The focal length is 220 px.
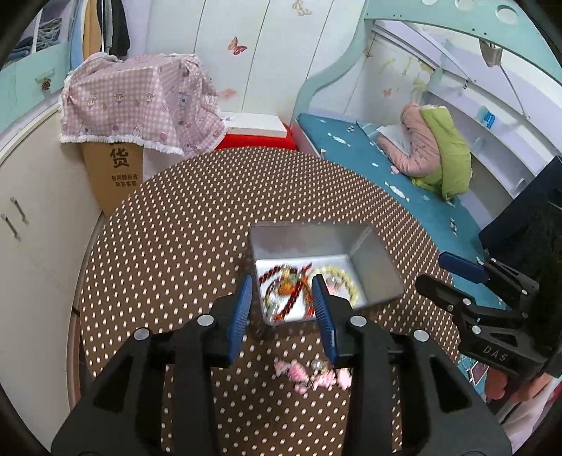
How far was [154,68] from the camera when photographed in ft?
1.65

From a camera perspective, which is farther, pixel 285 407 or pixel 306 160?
pixel 306 160

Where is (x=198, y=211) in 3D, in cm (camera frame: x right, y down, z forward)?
(-11.3, -2.0, 28.2)

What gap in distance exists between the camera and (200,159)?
367mm

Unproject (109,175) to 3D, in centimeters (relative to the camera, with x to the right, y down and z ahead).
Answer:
(-82.1, -24.2, 76.9)

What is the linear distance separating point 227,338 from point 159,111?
810 millimetres

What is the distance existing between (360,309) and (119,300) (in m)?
0.24

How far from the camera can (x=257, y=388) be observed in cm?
15.6

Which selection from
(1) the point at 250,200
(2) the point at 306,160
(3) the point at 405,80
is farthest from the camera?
(3) the point at 405,80

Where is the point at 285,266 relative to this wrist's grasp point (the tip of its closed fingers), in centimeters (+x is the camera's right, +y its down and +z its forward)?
(0.5, 1.2, 11.8)

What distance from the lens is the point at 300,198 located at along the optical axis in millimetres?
348

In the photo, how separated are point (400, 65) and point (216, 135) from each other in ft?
5.10

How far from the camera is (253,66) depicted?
1.14 m

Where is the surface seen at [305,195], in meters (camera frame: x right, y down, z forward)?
(0.040, -0.050, 0.356)

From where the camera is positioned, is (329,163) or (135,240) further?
(329,163)

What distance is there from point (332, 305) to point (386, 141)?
5.087ft

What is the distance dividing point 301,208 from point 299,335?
0.19 meters

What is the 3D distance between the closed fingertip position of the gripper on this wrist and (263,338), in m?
0.09

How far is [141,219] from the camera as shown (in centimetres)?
24.9

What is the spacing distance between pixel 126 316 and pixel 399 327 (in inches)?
12.55

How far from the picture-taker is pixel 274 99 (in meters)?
1.36

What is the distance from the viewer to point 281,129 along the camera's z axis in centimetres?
128.0

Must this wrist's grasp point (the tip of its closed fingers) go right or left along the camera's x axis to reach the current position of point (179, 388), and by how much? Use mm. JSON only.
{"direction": "left", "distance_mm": 28}

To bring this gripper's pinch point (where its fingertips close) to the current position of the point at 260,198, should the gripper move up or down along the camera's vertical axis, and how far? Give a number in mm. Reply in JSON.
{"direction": "up", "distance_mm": 77}

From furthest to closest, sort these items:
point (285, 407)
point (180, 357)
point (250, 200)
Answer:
1. point (250, 200)
2. point (285, 407)
3. point (180, 357)

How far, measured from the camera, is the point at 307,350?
0.628ft

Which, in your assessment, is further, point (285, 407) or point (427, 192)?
point (427, 192)
